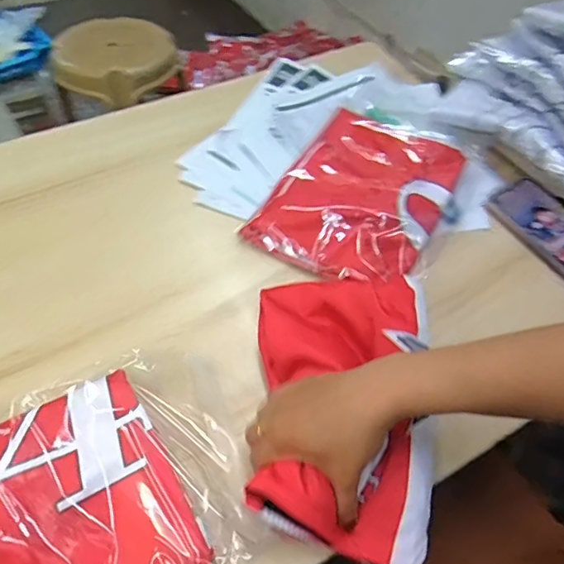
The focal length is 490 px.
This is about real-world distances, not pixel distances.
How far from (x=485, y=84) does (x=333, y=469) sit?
1.784 feet

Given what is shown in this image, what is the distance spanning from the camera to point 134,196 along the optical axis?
0.577 metres

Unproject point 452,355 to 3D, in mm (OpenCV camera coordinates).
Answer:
(122, 52, 343)

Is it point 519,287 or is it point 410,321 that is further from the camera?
point 519,287

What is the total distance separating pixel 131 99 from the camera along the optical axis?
1.385 m

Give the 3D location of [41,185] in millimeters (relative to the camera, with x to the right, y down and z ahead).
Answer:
(-276, -110, 587)

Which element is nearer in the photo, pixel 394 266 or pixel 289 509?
pixel 289 509

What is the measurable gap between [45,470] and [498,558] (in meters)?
0.417

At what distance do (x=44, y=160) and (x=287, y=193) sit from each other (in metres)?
0.292

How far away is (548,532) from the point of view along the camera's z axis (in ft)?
1.549

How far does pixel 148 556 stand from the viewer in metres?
0.364

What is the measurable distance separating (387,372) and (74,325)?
324 millimetres

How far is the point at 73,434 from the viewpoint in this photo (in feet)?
1.322

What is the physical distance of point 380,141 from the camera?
24.37 inches

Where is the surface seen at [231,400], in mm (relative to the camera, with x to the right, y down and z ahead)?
(-46, 109, 449)

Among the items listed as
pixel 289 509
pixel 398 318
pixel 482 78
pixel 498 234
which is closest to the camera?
pixel 289 509

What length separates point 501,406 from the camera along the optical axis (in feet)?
1.061

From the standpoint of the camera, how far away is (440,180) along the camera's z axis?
61.5 cm

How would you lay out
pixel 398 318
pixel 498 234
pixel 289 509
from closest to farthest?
pixel 289 509, pixel 398 318, pixel 498 234

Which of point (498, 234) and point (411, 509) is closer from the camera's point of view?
point (411, 509)

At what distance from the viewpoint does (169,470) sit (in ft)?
1.313

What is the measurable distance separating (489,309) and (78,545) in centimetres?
44.7

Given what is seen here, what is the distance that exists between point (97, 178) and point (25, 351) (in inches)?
8.57
